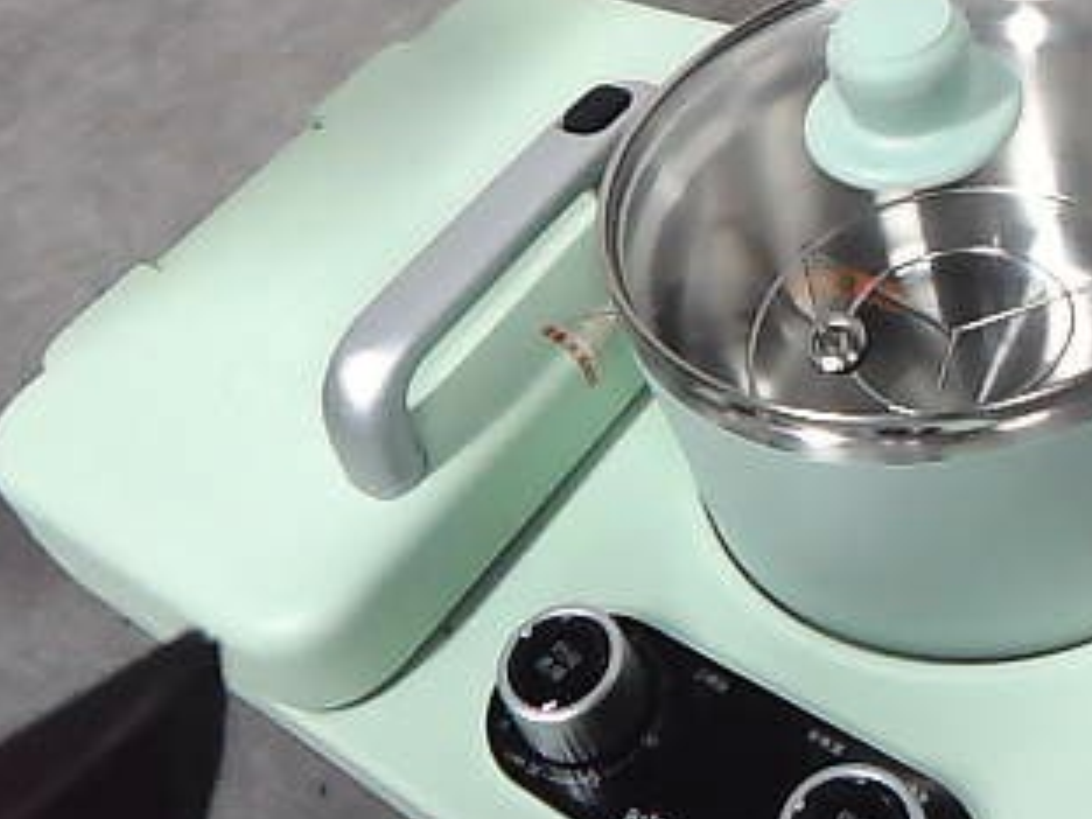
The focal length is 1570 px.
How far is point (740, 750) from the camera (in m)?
0.373
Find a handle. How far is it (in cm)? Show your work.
Position in the image: (376, 358)
Endpoints: (344, 471), (551, 126)
Apparent size = sqrt((551 - 344)**2 + (471 - 126)**2) = 402 px
Actual size ~ 11.1 cm
Distance from the camera = focal length * actual size / apparent size = 1570 * 11.1 / 402 = 43.4 cm
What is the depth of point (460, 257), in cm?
42.2
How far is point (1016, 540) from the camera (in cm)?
34.0
